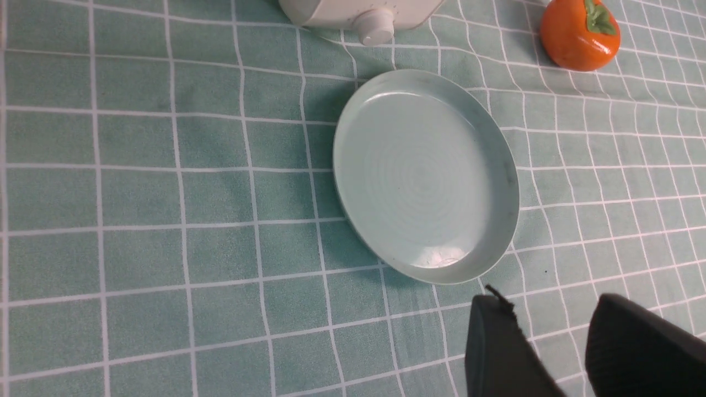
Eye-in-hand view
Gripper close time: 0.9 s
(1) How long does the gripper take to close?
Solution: 0.9 s
(2) Work out how far point 383,325 is from the camera's viewpoint.
Solution: about 37.9 centimeters
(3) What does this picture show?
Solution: It looks down on a green cloth with white grid lines, holding a pale oval dish, a round orange object with a green top and part of a whitish object, with dark gripper fingers at the lower right.
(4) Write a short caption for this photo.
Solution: A plain oval dish sits on a green checked cloth.
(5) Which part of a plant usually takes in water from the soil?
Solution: The roots
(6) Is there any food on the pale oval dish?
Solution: No, it's empty.
(7) What's the depth to point 33,32?
Solution: about 30.6 centimeters
